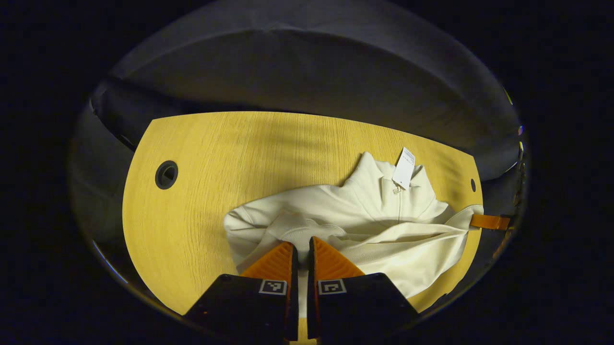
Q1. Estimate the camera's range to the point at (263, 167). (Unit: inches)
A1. 8.4 inches

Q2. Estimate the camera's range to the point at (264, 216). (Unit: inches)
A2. 6.6 inches

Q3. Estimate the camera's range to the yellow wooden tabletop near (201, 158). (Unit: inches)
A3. 7.9 inches

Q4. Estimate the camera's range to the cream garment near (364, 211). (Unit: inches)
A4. 7.6 inches

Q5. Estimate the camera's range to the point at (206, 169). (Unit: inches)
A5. 7.8 inches

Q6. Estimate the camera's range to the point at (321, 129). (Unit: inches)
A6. 9.9 inches

